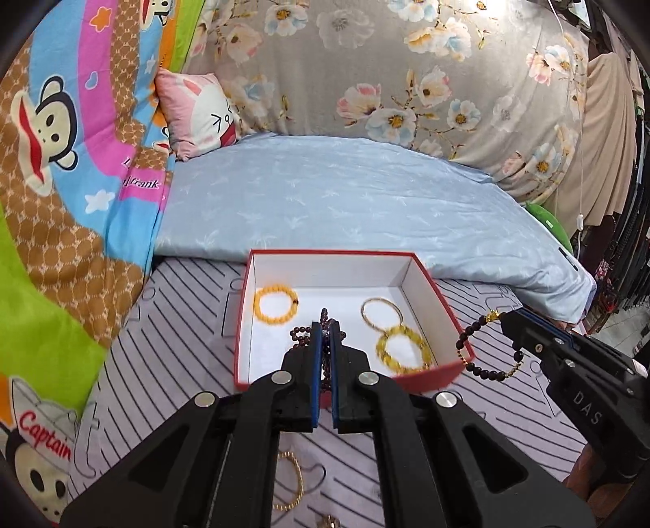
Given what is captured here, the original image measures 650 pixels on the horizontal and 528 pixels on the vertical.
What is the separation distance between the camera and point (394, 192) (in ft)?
2.05

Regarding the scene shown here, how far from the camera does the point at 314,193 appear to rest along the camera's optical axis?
0.55 metres

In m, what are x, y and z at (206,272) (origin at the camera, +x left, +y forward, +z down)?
(0.181, 0.353, 0.013)

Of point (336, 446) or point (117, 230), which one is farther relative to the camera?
point (117, 230)

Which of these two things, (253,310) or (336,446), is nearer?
(336,446)

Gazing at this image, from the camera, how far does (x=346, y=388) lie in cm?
7.2

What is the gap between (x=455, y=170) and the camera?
95.9 cm

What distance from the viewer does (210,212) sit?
0.42m

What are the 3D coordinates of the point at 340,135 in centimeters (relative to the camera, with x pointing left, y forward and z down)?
(-6.8, 100.2, -56.7)

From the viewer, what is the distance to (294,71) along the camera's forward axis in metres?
0.78

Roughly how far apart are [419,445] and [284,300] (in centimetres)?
30.0

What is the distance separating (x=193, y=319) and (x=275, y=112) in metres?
0.95

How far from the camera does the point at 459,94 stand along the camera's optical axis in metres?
0.78

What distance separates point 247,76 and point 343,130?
48.4 cm

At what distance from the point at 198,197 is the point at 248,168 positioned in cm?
21.4

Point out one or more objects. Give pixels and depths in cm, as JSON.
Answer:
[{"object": "red box", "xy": [447, 372], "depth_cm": 21.1}]

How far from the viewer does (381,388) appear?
66 millimetres

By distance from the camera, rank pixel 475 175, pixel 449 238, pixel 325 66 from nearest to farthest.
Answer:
1. pixel 449 238
2. pixel 325 66
3. pixel 475 175
